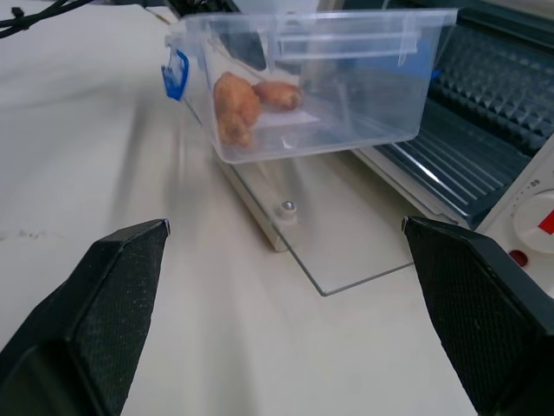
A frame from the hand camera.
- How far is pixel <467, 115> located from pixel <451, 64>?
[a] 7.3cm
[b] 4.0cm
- a
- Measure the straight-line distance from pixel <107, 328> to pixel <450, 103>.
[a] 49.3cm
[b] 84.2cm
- a
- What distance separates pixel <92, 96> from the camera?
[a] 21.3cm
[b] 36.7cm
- b
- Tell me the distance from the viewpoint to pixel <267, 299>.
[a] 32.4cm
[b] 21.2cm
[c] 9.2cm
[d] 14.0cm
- b
